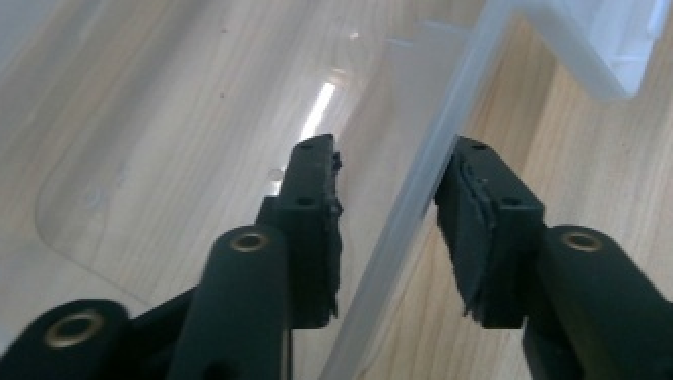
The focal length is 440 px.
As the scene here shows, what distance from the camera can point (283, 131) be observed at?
200 mm

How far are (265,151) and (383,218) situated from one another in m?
0.062

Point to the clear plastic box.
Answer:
(179, 88)

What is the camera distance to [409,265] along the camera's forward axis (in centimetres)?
17.1

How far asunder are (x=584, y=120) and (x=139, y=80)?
209mm

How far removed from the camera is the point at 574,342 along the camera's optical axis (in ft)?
0.198

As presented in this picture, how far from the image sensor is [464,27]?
201mm

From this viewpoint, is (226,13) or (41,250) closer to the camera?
(41,250)

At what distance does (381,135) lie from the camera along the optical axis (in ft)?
0.626

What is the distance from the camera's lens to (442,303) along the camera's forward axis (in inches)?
6.47

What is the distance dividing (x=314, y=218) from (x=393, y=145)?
11.3 cm

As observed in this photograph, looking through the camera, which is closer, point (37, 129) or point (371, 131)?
point (371, 131)

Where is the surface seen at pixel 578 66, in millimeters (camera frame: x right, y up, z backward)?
(64, 33, -112)

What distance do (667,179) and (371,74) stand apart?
0.128 metres

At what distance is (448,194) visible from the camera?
9.7 cm

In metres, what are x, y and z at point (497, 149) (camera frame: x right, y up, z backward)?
(0.067, 0.017, -0.179)

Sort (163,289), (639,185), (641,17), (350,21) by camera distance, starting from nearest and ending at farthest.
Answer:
(641,17), (639,185), (163,289), (350,21)

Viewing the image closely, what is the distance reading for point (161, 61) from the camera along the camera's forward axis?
22.6cm
